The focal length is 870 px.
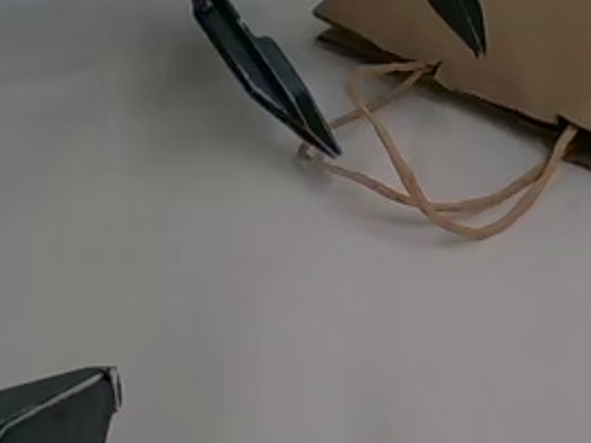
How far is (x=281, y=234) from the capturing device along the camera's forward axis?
1.003 feet

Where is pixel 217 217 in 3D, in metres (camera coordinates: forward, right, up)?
(0.313, -0.027, 0.001)

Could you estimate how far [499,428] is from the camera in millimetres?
238

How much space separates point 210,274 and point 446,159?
0.109 meters

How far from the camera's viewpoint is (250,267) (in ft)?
0.960

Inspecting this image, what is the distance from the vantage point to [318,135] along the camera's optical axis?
321mm

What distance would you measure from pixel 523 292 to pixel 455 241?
32mm

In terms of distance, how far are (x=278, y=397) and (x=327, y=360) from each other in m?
0.021

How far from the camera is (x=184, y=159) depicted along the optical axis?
339 millimetres

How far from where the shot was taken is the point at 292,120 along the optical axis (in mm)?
317

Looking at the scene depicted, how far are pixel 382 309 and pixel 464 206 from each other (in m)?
0.061

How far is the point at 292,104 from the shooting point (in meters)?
0.316

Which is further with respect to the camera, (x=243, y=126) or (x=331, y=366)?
(x=243, y=126)

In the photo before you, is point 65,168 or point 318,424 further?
point 65,168

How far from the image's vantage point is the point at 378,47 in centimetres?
39.3

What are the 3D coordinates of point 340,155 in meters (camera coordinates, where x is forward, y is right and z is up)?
(0.341, 0.018, 0.025)

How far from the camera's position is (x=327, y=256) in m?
0.297

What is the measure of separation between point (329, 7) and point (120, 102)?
10.6 centimetres

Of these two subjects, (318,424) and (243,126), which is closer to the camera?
(318,424)

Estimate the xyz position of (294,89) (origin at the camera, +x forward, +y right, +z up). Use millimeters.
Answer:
(318, 0, 47)

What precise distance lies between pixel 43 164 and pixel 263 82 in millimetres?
90
